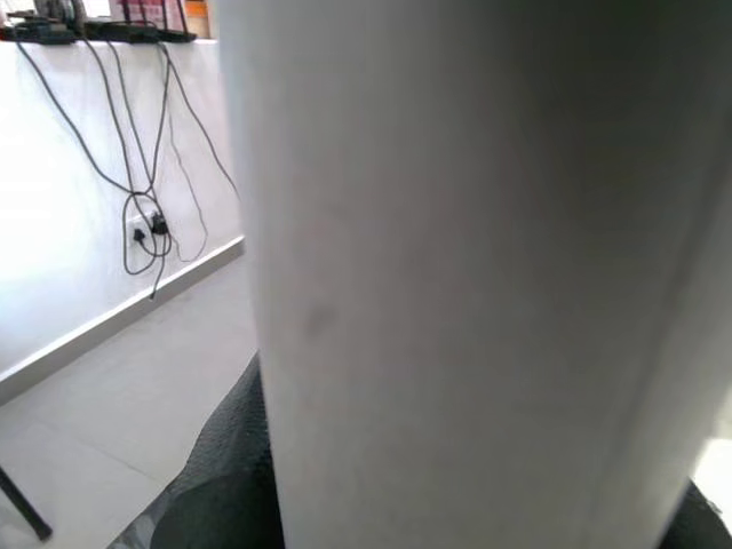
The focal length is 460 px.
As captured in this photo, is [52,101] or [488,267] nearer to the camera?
[488,267]

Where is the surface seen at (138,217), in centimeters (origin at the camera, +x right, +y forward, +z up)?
(-60.5, 122.8, 13.9)

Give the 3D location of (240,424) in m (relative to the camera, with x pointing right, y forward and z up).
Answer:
(-0.018, 0.066, -0.022)

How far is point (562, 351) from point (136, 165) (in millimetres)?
1321

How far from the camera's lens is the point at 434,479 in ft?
0.198

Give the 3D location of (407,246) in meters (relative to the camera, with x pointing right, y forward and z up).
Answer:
(0.004, 0.048, 0.002)

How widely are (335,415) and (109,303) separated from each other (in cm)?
134.3

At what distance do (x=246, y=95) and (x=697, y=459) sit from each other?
7.6cm

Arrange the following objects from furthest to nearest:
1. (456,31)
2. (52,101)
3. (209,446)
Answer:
(52,101), (209,446), (456,31)

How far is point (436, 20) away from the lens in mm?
41

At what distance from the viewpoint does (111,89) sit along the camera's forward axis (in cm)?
108.3

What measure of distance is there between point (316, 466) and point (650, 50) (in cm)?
6.0

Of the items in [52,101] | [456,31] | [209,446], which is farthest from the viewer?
[52,101]

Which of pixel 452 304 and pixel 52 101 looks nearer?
pixel 452 304

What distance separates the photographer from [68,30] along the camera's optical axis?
3.236 ft

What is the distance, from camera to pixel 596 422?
0.054 meters

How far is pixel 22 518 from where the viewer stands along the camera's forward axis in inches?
33.39

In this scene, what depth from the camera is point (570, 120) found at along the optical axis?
0.137ft

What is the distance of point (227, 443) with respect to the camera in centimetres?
6.4

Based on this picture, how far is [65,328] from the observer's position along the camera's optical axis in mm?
1136

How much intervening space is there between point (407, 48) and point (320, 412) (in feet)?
0.140

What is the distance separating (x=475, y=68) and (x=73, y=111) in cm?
123.9
